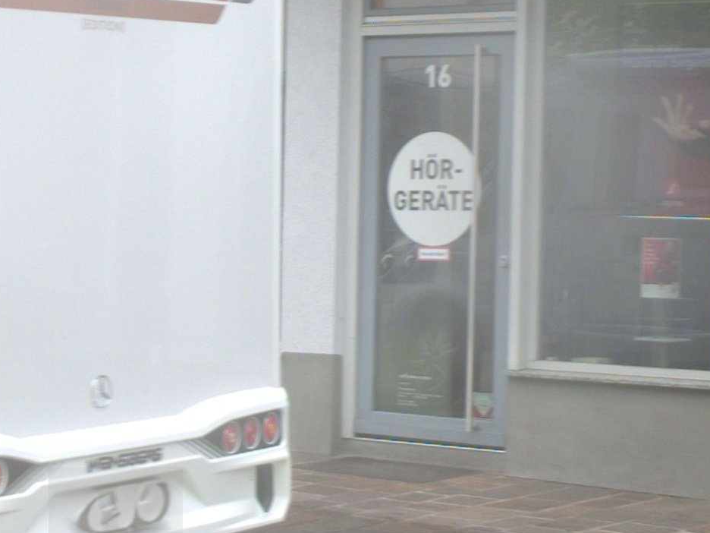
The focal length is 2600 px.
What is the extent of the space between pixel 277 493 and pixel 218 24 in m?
1.55

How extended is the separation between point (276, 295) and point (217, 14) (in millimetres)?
978

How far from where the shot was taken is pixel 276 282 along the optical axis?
8.64 m

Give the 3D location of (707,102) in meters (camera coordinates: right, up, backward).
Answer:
(1.77, 0.82, -13.18)

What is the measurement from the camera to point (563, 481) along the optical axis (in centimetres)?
1313

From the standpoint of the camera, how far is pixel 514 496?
12.7m

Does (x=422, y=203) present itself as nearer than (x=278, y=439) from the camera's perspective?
No

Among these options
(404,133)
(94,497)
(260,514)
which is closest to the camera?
(94,497)

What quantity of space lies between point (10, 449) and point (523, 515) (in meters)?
5.23

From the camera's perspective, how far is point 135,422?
7.94 meters

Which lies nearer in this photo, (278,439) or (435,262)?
(278,439)

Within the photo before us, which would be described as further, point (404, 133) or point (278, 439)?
point (404, 133)

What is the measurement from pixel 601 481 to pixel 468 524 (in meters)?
1.27

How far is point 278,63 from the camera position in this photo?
8661 mm

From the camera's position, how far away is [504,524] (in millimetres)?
11924

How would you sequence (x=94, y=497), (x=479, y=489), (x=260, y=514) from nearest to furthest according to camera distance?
(x=94, y=497) < (x=260, y=514) < (x=479, y=489)

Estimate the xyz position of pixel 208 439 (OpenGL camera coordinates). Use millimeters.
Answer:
(-470, -550, -8306)

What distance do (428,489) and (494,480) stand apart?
50cm

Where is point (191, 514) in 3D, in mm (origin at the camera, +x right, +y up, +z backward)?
(-514, -772, -8147)

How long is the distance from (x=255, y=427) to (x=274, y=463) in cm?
14

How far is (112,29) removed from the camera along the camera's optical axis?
7837 millimetres

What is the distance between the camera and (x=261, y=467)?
27.7ft

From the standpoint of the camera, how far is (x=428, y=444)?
13.8 metres
